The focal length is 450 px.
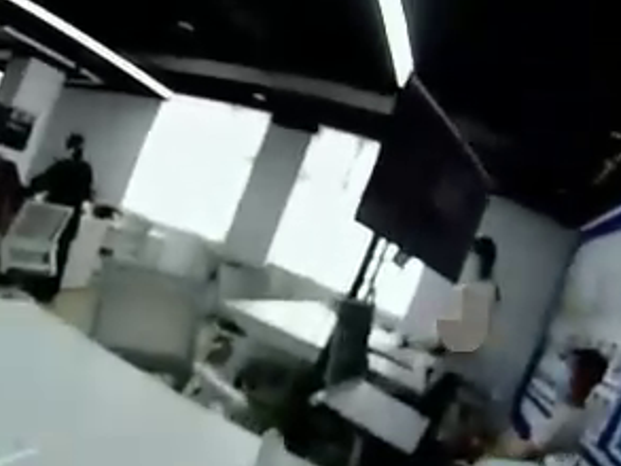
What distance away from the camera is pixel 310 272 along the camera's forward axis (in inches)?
190.43

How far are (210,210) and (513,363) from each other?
146.82 inches

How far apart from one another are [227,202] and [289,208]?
0.742 metres

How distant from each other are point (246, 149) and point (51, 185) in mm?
2657

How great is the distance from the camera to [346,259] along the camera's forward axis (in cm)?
479.0

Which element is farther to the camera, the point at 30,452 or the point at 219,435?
the point at 219,435

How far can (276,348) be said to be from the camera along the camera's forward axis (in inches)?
91.47

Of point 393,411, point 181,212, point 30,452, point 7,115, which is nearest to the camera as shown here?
point 30,452

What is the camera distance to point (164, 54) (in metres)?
4.358

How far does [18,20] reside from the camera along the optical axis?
3909 mm

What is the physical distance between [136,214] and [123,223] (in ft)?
2.566

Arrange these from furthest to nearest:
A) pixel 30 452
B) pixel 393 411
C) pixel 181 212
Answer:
pixel 181 212
pixel 393 411
pixel 30 452

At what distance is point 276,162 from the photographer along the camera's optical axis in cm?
514.7

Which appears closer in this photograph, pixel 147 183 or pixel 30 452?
pixel 30 452

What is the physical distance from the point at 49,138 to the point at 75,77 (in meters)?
0.972

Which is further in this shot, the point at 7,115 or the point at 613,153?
the point at 613,153

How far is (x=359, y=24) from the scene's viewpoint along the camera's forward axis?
3.042 metres

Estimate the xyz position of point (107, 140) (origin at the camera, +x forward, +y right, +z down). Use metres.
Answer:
(5.408, -2.631, -1.272)

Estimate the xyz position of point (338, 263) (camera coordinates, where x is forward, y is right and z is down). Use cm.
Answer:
(479.5, 29.6, 32.6)

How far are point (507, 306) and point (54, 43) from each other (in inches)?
235.97

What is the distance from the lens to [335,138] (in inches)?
199.50

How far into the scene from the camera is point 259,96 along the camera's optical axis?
4.940 metres

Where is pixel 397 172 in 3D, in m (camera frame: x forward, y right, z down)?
(0.954, 0.189, -0.131)
